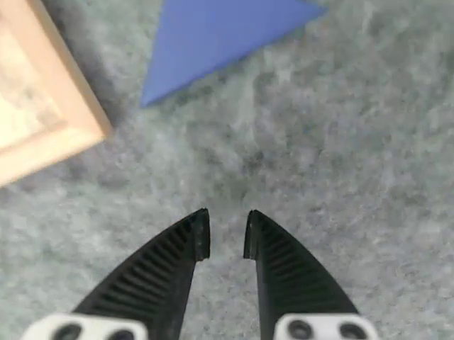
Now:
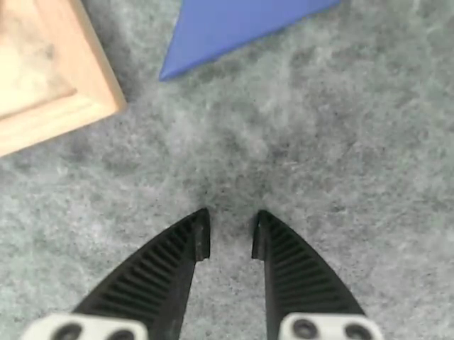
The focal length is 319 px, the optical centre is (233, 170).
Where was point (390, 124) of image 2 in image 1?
[354, 130]
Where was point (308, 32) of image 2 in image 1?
[269, 56]
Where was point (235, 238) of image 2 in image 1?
[223, 240]
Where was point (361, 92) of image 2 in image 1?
[324, 104]
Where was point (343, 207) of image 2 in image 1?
[319, 208]
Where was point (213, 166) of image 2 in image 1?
[195, 179]
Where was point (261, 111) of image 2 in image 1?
[233, 127]
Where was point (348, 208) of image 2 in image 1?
[324, 208]
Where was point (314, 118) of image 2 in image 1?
[284, 130]
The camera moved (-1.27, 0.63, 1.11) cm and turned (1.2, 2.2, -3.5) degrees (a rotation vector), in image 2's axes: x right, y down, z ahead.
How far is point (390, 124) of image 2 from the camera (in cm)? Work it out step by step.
Same point in image 1: (354, 130)
Lens distortion: small
Without the rotation = (354, 130) rotated by (-1.2, -2.2, 3.5) degrees = (342, 144)
Parallax in x = 342 - 390 = -48 px
Pixels from centre = 342 - 233 = 109 px
Depth = (focal length * move right - pixels from centre * move ahead) / parallax = (319 * (-1.27) - 109 * 1.11) / (-48) = (-405.13 - 120.99) / (-48) = -526.12 / (-48) = 11.0 cm
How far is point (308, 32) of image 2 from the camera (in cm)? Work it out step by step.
Same point in image 1: (269, 56)
Lens distortion: small
Without the rotation = (269, 56) rotated by (-1.2, -2.2, 3.5) degrees = (263, 66)
Parallax in x = 263 - 308 = -45 px
Pixels from centre = 263 - 233 = 30 px
Depth = (focal length * move right - pixels from centre * move ahead) / parallax = (319 * (-1.27) - 30 * 1.11) / (-45) = (-405.13 - 33.3) / (-45) = -438.43 / (-45) = 9.7 cm
